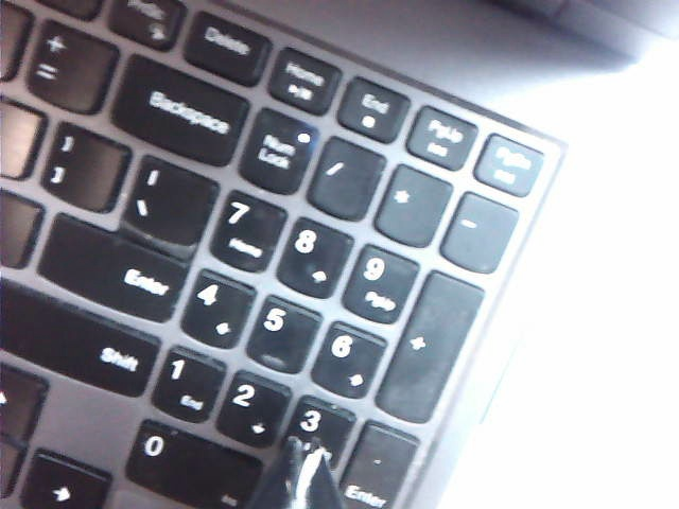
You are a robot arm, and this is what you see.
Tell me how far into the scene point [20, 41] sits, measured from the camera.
10 centimeters
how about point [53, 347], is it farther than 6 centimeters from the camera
yes
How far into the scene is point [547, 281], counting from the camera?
11 centimeters
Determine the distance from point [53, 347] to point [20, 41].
7 centimeters
